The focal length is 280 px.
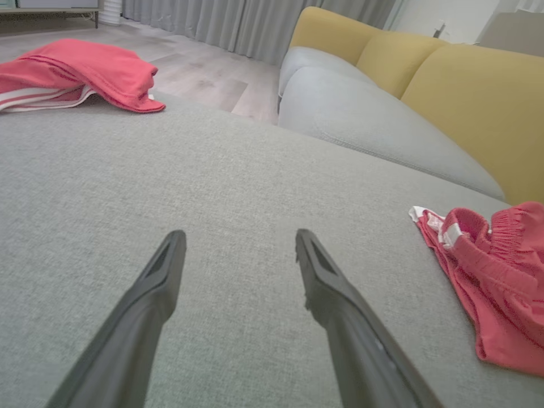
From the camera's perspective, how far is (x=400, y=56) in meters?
1.77

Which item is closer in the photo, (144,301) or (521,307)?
(144,301)

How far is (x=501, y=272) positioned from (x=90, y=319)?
0.29m

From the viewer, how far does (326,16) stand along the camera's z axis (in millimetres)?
2528

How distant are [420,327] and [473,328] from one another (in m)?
0.05

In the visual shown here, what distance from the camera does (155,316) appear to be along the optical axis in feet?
0.23

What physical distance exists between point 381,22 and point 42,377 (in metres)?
4.00

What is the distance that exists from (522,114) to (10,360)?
1.17m

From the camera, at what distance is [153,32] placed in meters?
3.01

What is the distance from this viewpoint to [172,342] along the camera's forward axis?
14.7 centimetres

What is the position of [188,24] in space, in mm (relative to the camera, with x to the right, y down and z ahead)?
(-1008, -2174, 3293)

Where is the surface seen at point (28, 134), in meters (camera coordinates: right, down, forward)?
(-0.235, -0.068, 0.239)

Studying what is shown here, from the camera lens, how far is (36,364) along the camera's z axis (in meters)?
0.12

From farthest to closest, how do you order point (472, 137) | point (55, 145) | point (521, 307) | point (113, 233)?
point (472, 137) > point (55, 145) > point (521, 307) > point (113, 233)

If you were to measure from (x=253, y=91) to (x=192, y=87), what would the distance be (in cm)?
55.6

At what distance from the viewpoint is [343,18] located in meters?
2.55

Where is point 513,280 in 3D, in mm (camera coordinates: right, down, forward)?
(178, 57, 216)

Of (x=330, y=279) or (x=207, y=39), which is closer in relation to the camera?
(x=330, y=279)

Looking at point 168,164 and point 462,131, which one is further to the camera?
point 462,131

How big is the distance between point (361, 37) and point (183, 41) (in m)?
1.89

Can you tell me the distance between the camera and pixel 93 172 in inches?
8.74

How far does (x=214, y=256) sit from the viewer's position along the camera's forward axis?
197 millimetres

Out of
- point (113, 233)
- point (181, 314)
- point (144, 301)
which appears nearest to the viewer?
point (144, 301)
